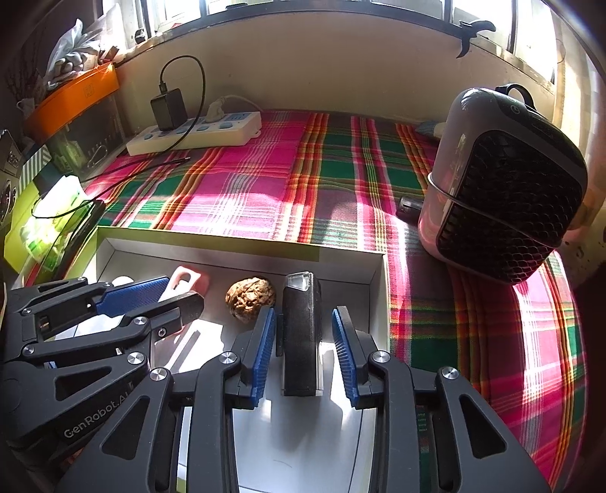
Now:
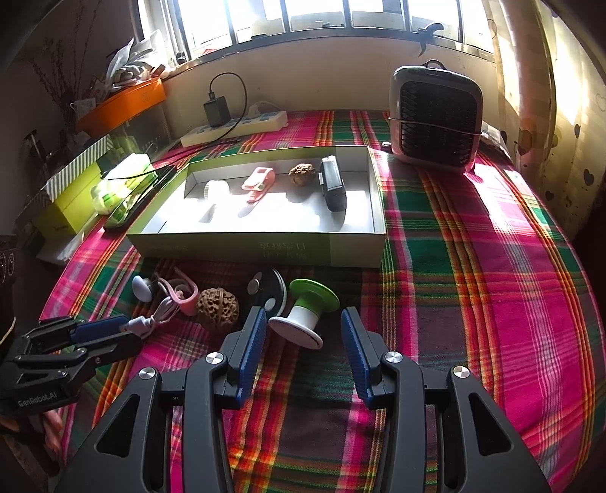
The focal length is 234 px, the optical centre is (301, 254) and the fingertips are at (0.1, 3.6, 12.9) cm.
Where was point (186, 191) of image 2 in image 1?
[99, 268]
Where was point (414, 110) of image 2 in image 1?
[485, 186]
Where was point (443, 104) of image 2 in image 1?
[531, 185]
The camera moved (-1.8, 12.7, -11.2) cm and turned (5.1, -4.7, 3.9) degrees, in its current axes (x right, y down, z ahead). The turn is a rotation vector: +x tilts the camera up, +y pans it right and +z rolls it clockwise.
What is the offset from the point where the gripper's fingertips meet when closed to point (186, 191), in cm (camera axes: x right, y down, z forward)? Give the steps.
In image 1: (99, 268)
Lens distortion: too large to triangulate
Depth ~ 28.5 cm
Right of the camera ~ -15.7 cm
Down from the camera ~ -8.6 cm
From the fingertips = (right, down, depth) - fingertips = (-15.7, -8.6, 28.5) - (0.1, 3.6, 12.9) = (-15.8, -12.2, 15.6) cm
Would the fingertips close on that exact spot? no
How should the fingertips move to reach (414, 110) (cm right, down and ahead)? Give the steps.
In image 1: (485, 186)
Lens distortion: large, but it has little effect on this depth
With the camera's turn undone = (485, 186) rotated by (-5.1, 4.7, -3.9) degrees = (508, 191)
Parallax in x = 508 - 414 = 94 px
Pixels from centre = 508 - 301 = 207 px
Depth = (focal length * move right - pixels from centre * move ahead) / parallax = (234 * (-1.8) - 207 * (-11.2)) / 94 = (-421.2 - (-2318.4)) / 94 = 1897.2 / 94 = 20.2 cm
Right of the camera ~ 12.7 cm
Down from the camera ~ -16.1 cm
From the fingertips = (right, down, depth) - fingertips = (12.7, -16.1, 20.2) - (0.1, 3.6, 12.9) = (12.6, -19.7, 7.3) cm
Would the fingertips close on that exact spot? no
